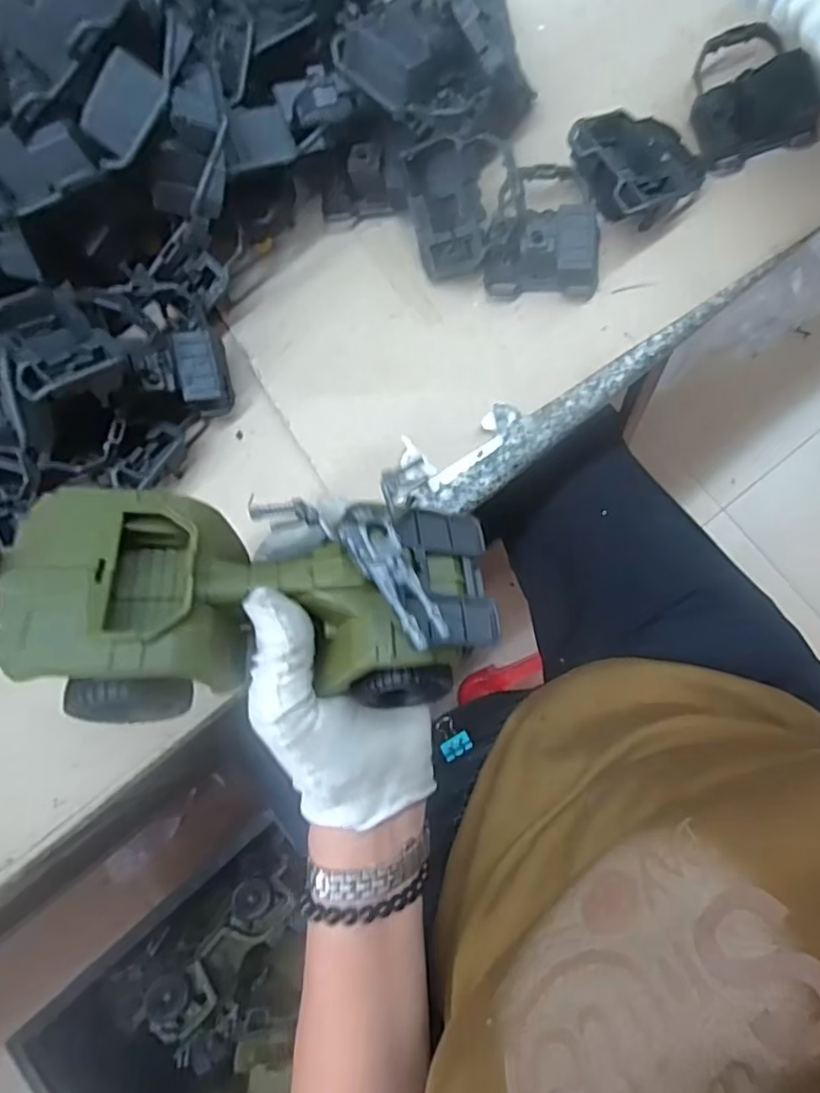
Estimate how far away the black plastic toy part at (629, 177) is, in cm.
36.6
